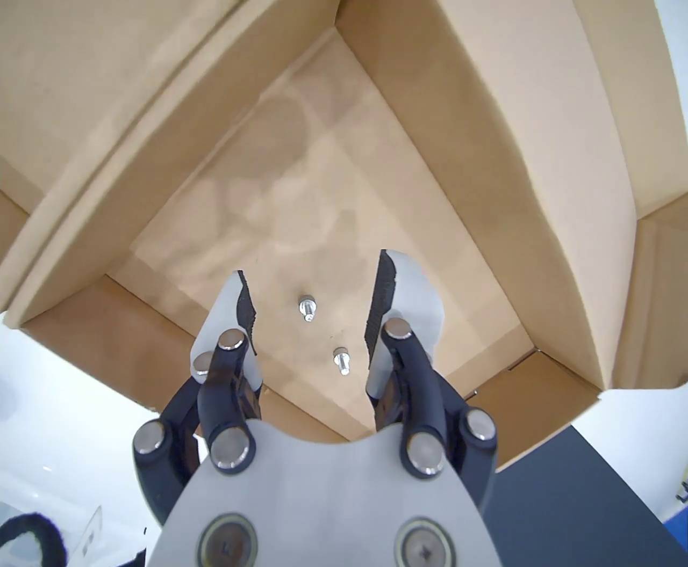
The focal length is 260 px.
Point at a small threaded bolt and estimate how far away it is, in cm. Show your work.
Pixel: (340, 353)
Opposite edges: (341, 347), (341, 374)
Apparent size = 374 - 347 = 27 px
True size ≈ 2.1 cm
Depth = focal length × true size / apparent size = 260 × 2.1 / 27 = 20.2 cm
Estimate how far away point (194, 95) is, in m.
0.088
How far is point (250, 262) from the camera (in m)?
0.176
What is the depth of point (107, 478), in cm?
25.2
